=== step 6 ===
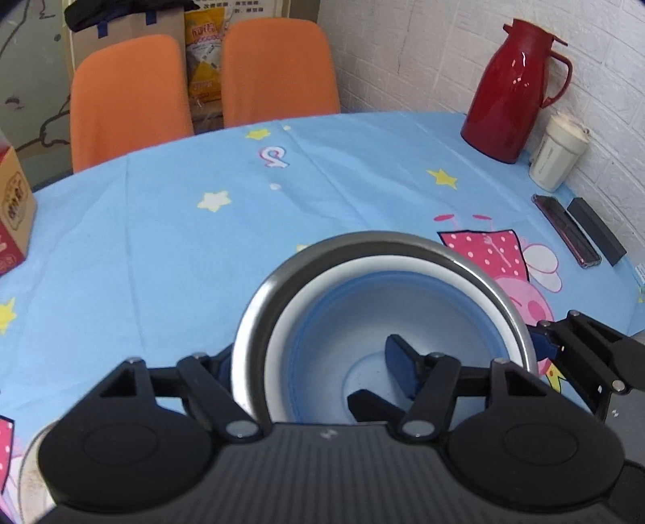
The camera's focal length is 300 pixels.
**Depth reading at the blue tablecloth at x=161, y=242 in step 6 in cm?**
26.4cm

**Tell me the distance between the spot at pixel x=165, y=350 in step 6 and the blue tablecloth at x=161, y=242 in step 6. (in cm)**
11.7cm

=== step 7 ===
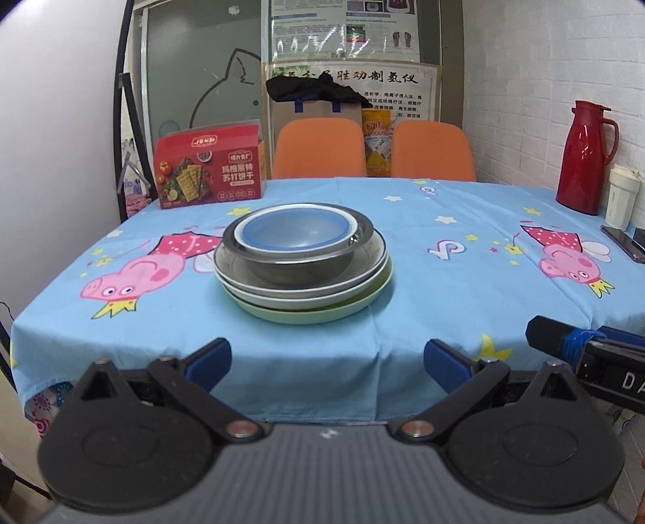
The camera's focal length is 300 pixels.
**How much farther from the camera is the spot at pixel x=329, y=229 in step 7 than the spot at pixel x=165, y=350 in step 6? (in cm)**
9.7cm

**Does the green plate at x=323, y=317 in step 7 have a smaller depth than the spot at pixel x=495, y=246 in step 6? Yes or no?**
Yes

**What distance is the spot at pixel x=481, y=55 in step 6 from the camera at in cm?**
51.1cm

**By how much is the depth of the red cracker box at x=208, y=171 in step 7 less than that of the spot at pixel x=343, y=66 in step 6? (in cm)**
43.9cm

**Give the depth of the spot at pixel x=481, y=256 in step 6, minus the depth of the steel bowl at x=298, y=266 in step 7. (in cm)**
7.9cm

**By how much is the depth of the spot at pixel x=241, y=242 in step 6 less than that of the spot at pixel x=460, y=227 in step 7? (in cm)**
16.9cm

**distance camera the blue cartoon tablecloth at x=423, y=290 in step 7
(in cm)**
29.6cm

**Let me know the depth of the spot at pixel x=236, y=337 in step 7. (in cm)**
23.6cm

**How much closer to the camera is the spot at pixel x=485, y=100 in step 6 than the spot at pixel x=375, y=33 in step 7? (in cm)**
75.9cm

